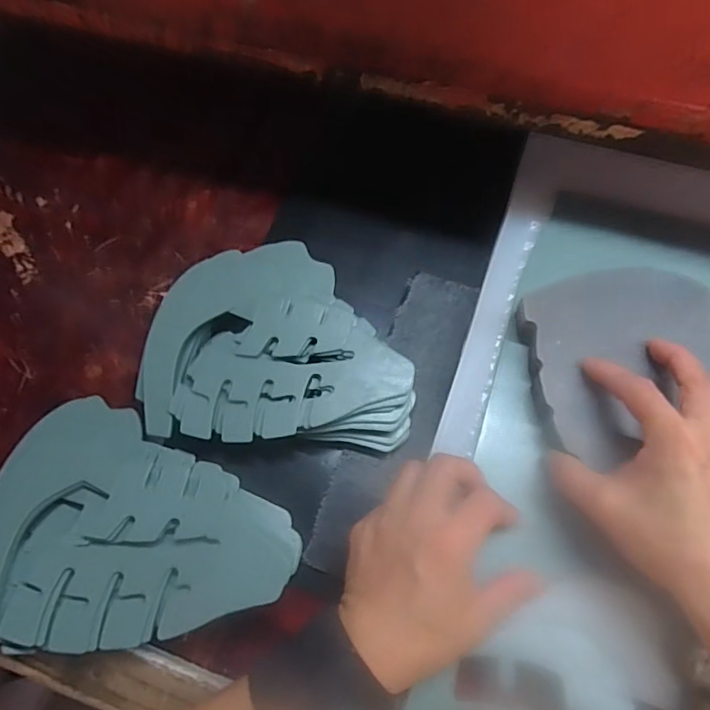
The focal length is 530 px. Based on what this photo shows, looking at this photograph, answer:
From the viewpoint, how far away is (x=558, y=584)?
1.009 ft

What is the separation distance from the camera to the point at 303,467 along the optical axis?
0.37 meters

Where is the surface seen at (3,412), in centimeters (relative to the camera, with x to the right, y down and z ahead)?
(-26.9, 4.4, 40.6)

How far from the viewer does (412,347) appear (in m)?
0.41

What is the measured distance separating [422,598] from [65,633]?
0.20 meters

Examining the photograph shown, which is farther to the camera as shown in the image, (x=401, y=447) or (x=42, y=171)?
(x=42, y=171)

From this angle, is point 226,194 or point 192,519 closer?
point 192,519

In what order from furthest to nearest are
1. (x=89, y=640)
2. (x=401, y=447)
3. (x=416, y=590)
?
(x=401, y=447) > (x=89, y=640) > (x=416, y=590)

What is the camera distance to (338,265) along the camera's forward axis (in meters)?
0.43

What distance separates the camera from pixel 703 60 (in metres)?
0.31

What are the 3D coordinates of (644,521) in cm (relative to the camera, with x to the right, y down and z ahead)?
(14.2, 8.1, 25.9)

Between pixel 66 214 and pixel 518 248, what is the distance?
39.7 cm

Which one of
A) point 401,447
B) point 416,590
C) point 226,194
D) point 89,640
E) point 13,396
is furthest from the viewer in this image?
point 226,194

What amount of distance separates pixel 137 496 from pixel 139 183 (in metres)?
0.30

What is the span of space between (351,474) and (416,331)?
120mm

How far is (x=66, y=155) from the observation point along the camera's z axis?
49.9cm

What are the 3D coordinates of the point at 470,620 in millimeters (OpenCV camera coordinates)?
(60, 137, 274)

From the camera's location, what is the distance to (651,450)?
0.27 m

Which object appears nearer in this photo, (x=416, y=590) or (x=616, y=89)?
(x=416, y=590)

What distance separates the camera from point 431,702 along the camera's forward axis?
0.942 ft

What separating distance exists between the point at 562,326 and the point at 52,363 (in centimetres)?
38.6

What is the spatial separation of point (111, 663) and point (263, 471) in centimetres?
14.2

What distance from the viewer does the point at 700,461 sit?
0.26 metres
